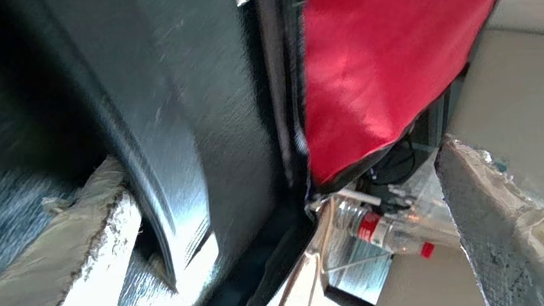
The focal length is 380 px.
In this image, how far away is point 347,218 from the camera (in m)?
0.826

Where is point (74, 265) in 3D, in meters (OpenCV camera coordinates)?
(-0.038, 0.022, 0.071)

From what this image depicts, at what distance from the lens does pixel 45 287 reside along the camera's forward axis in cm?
6.6

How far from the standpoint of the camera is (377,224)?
0.792 meters

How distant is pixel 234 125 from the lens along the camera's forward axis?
17.6 centimetres

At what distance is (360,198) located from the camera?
0.772 metres

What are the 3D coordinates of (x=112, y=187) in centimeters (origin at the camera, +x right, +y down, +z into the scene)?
(-4.2, 0.9, 9.9)

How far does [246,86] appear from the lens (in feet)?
0.575

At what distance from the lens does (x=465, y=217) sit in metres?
0.105

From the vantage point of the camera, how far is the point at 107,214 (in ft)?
0.287

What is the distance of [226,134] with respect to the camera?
0.173 m
